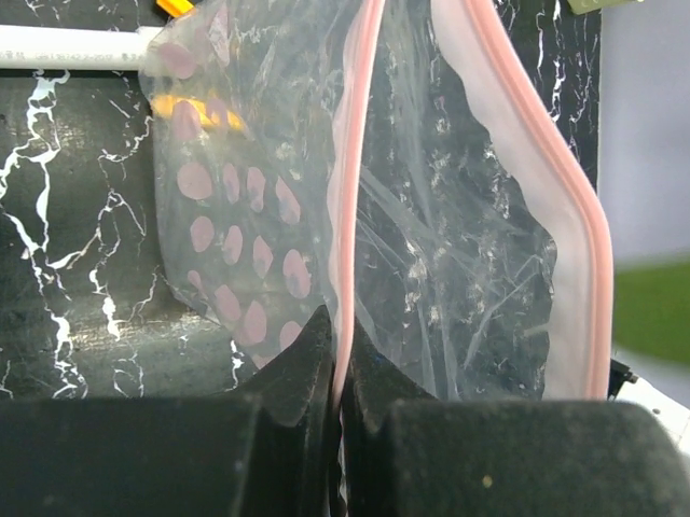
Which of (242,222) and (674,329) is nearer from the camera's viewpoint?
(242,222)

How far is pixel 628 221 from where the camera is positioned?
74.4 cm

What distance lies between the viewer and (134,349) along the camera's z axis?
0.365 metres

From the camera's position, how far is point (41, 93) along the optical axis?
1.040 ft

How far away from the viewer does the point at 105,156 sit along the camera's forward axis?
0.342 m

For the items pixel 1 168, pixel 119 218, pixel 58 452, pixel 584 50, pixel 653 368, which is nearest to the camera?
pixel 58 452

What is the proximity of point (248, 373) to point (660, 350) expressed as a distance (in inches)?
26.17

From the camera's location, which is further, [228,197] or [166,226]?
[166,226]

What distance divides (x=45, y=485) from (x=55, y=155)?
14.14 inches

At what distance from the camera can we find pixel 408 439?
0.103ft

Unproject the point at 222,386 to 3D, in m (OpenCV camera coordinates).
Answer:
(-0.108, 0.112, 0.408)

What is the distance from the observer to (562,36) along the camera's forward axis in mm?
637

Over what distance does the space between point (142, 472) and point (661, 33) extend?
2.841 ft

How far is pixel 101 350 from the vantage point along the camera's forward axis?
35.2 cm

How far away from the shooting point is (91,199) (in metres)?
0.340

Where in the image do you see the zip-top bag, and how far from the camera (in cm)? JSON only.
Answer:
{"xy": [239, 237], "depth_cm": 21.3}

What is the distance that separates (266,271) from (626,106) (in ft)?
2.431

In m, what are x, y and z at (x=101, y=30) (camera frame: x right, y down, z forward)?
(-0.175, -0.164, 0.333)

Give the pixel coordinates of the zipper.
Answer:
[352,172]
